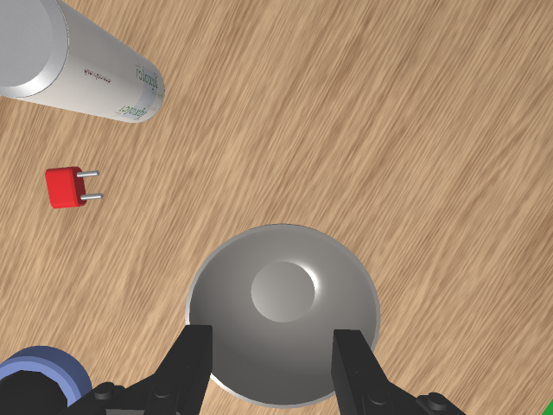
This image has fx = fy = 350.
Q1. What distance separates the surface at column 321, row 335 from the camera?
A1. Close to 29.7 cm.

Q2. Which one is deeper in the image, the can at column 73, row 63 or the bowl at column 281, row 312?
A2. The bowl is further.

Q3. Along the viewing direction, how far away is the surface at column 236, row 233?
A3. That's 30.0 cm.

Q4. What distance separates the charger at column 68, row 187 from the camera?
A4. 28.1 cm or so.

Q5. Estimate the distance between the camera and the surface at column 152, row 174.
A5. Roughly 29.5 cm.

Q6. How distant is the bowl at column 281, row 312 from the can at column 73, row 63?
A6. Around 23.6 cm, point to point.

